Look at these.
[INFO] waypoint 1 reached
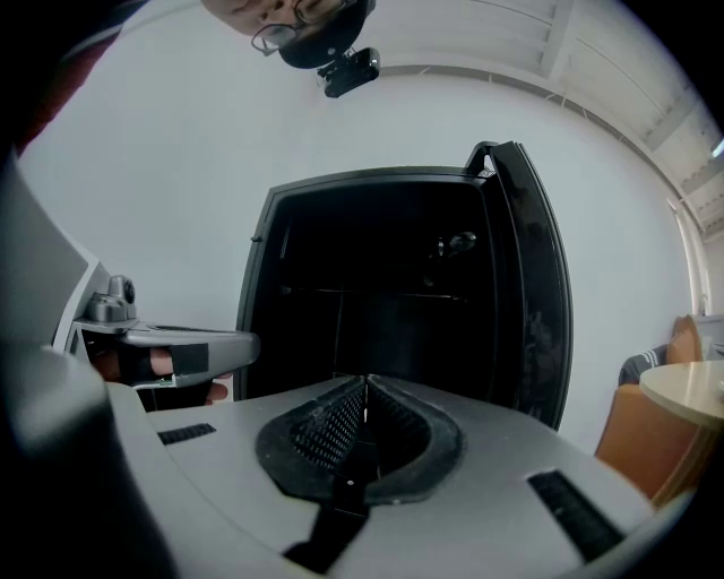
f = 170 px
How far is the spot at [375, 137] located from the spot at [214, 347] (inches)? 41.0
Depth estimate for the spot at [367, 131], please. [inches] 28.4
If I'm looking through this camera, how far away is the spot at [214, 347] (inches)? 4.3
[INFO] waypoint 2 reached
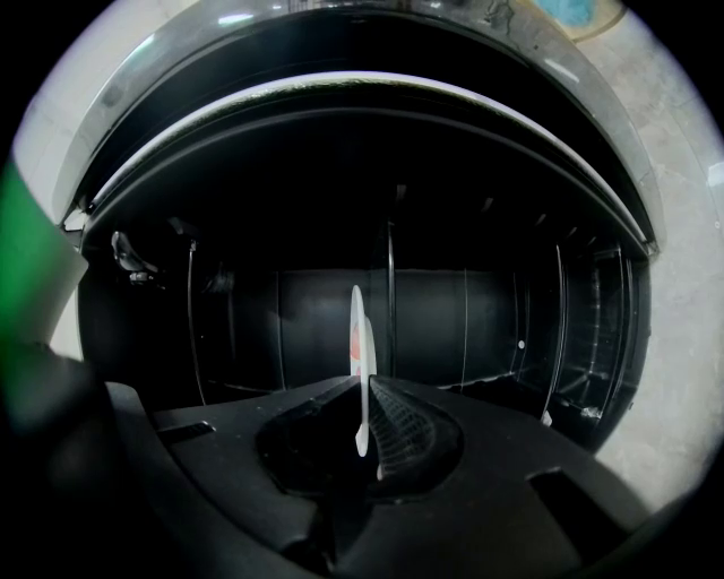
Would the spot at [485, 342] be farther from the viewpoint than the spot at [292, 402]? yes
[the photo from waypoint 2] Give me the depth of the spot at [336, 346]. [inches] 13.2
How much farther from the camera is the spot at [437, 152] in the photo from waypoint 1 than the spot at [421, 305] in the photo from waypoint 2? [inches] 12.2
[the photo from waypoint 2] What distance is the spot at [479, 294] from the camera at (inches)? 13.8
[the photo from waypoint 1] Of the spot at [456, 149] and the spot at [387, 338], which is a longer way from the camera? spot at [456, 149]
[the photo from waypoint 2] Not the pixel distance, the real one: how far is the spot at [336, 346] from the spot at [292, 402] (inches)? 11.1
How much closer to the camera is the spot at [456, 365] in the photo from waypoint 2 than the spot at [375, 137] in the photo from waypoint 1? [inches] 14.3
